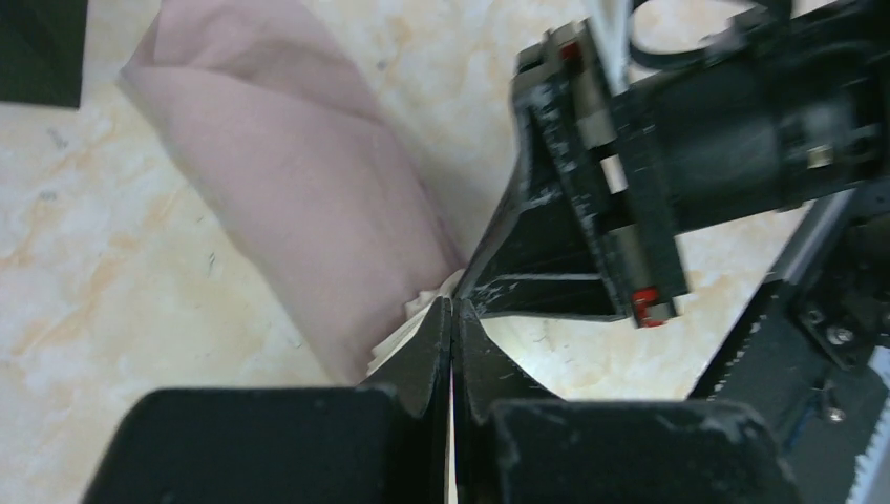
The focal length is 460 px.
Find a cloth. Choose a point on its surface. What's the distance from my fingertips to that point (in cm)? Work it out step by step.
Where the fingertips would meet: at (452, 311), depth ≈ 14.9 cm
Cloth: at (251, 89), depth ≈ 22.6 cm
Forward = object depth - fingertip depth = 22.6 - 14.9 = 7.7 cm
Right of the fingertips ≈ -10.1 cm
Down from the fingertips ≈ -10.1 cm
Total distance = sqrt(forward^2 + right^2 + down^2) = sqrt(7.7^2 + (-10.1)^2 + (-10.1)^2) = 16.2 cm
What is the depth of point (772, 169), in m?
0.132
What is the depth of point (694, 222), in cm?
14.8
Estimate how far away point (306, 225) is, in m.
0.220
